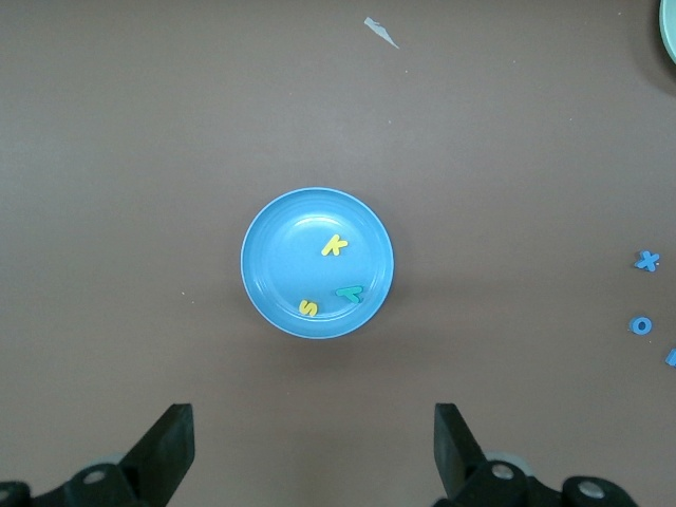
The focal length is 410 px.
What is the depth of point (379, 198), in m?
0.538
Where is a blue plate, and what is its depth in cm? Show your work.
Pixel: (318, 258)
Endpoints: (241, 263), (393, 263)
Apparent span = 393 - 241 = 152 px
Physical span ≈ 19.6 cm
Depth = focal length · physical span / apparent span = 410 · 19.6 / 152 = 52.9 cm
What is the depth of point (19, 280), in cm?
56.5
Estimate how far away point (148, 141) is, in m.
0.535
